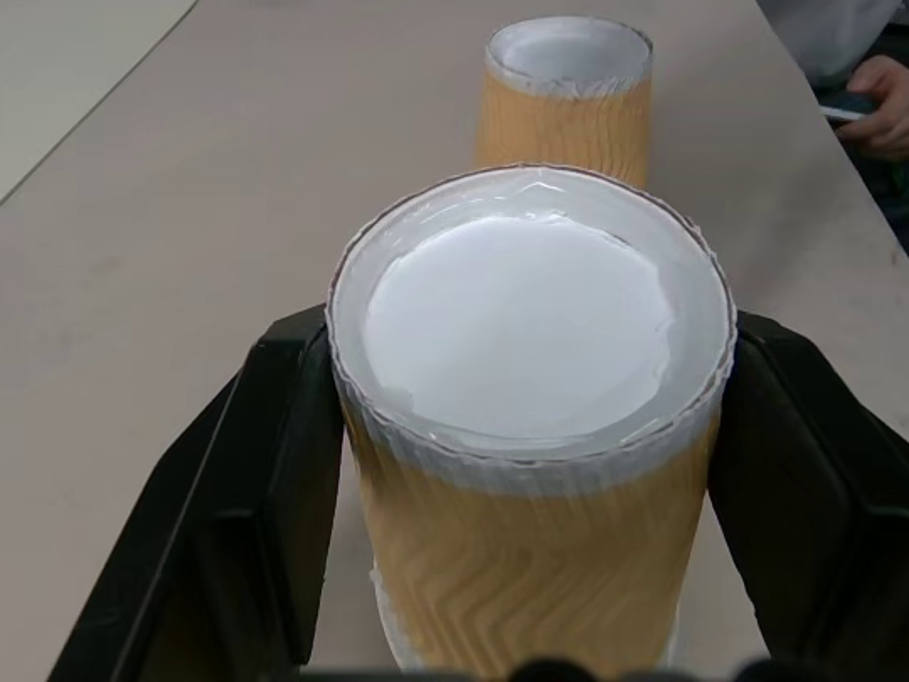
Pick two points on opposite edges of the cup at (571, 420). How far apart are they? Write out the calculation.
True size ≈ 4.4 cm
Edge pixels: (349, 424), (716, 419)
Size in the image = √((716 - 349)² + (424 - 419)²) = 367 px
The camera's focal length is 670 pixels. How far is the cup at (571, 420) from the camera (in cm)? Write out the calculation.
Distance from the camera = focal length · true size / size in the image = 670 · 4.4 / 367 = 8.0 cm
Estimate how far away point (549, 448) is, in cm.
6.9
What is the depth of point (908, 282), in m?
0.241
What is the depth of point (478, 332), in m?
0.088
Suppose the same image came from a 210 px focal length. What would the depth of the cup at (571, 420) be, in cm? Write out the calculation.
Distance from the camera = focal length · true size / size in the image = 210 · 4.4 / 367 = 2.5 cm
